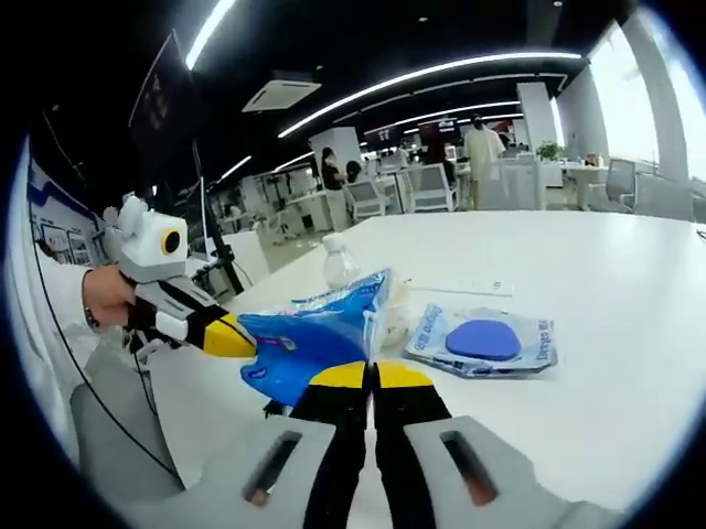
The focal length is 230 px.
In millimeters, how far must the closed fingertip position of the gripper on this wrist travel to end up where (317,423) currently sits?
76

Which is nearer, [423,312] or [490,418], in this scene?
[490,418]

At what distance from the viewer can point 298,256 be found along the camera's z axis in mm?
3512

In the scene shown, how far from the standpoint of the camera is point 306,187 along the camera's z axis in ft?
16.98

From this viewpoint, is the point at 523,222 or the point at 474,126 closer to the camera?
the point at 523,222

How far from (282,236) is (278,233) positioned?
0.12 m

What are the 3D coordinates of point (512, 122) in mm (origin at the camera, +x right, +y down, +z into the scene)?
(3464, -3168, 4037)

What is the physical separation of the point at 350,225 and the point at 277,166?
2.74 metres

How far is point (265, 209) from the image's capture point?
16.239ft

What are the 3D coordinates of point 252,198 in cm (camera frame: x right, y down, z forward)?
(-261.9, -133.2, 481.9)

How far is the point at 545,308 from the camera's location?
0.31m

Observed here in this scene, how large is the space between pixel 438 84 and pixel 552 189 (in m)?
3.35

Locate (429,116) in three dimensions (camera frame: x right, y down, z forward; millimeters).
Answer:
(1534, -3379, 4738)

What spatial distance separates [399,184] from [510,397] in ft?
12.28

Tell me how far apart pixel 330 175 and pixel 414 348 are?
3641 mm

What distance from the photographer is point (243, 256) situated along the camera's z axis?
6.427ft

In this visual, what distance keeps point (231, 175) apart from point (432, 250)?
5.45m

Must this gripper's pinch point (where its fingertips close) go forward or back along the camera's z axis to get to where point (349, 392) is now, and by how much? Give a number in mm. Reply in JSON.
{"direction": "back", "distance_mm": 51}

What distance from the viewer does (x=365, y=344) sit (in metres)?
0.12

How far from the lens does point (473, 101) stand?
418.4 centimetres

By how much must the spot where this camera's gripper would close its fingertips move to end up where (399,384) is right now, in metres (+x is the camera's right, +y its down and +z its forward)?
(0.002, -0.004, -0.045)

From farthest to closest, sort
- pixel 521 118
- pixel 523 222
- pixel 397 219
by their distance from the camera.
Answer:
pixel 521 118 → pixel 397 219 → pixel 523 222

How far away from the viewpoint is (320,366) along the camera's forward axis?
0.14 meters

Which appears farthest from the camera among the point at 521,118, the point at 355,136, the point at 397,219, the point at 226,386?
the point at 355,136

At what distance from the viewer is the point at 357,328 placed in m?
0.13

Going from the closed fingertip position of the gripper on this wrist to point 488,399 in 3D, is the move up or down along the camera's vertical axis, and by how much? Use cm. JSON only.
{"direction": "down", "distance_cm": 11.4}

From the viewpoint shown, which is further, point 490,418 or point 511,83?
point 511,83
